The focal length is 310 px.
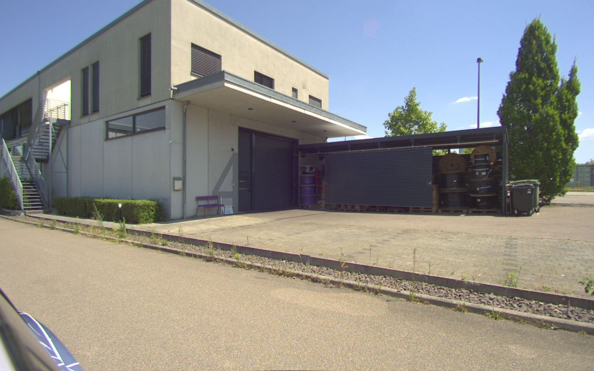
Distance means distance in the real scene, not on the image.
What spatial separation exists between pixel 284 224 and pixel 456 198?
8222 mm

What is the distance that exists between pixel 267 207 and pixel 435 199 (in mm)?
8694

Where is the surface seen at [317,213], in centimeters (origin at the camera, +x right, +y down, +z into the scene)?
(126, 144, 1577)

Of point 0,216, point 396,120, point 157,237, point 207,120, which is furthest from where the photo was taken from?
point 396,120

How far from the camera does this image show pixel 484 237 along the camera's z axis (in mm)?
7598

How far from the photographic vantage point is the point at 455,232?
8404mm

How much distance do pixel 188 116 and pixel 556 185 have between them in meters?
17.7

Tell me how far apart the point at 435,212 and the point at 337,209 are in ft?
17.2

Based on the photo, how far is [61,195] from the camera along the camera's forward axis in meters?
19.0

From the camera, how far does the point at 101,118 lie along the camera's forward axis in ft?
51.9

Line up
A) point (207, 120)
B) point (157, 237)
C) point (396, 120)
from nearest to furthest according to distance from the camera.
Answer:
point (157, 237)
point (207, 120)
point (396, 120)

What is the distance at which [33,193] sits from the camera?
63.5 ft

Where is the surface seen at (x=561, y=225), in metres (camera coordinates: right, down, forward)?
(8.03, 1.19, 9.22)

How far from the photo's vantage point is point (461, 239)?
7367mm

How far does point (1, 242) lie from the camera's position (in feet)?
30.2

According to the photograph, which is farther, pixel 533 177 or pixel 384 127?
pixel 384 127

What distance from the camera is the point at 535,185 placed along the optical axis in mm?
12092

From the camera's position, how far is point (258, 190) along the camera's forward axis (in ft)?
55.6

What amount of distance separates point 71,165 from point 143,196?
831 cm

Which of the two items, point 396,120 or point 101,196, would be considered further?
point 396,120

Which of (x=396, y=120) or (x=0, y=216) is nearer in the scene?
(x=0, y=216)

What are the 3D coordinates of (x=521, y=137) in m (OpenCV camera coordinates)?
(11.63, -2.33, 15.68)

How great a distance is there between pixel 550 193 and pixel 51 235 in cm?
2164
